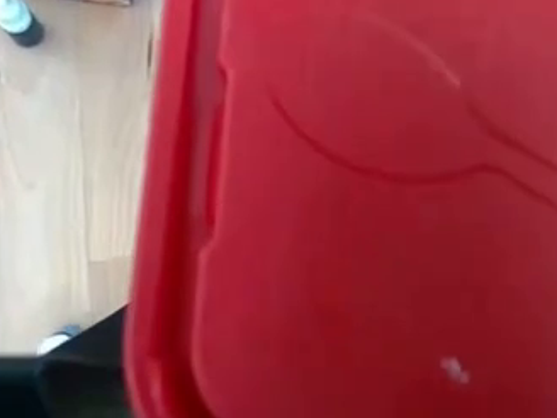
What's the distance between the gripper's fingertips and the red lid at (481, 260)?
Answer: Approximately 5.7 cm.
